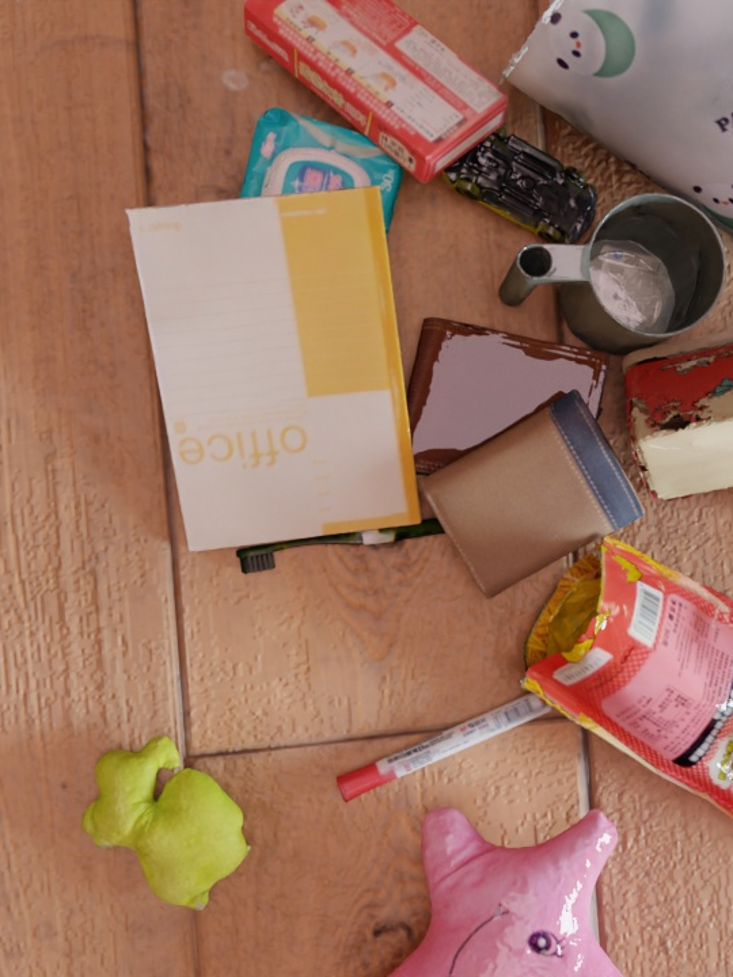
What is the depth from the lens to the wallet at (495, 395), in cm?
78.7
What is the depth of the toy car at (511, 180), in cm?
79.2
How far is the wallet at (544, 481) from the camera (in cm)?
76.6
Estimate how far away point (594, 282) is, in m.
0.722
